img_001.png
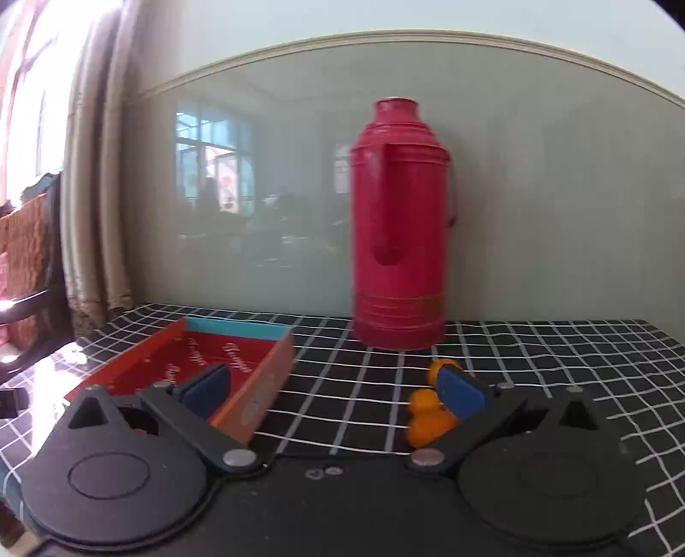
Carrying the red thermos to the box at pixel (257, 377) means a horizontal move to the left in the frame.
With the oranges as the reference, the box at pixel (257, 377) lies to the left in the picture.
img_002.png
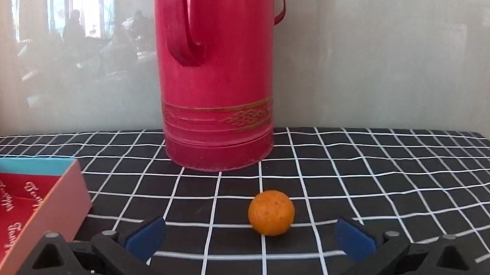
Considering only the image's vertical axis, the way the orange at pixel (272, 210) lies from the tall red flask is down.
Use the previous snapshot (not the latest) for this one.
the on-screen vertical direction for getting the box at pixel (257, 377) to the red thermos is up
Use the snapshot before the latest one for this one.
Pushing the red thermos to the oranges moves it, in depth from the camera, closer
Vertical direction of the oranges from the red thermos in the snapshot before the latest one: down
